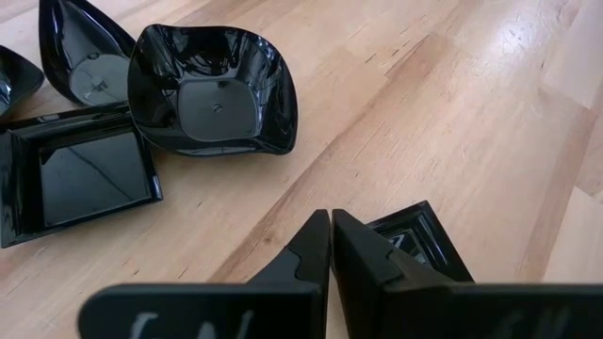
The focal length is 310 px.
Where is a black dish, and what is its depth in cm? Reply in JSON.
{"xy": [212, 99], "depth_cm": 18.4}
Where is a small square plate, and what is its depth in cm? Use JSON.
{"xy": [411, 227], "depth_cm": 16.0}
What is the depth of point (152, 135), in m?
0.147
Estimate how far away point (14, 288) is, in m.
0.130
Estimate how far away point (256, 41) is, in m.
0.172
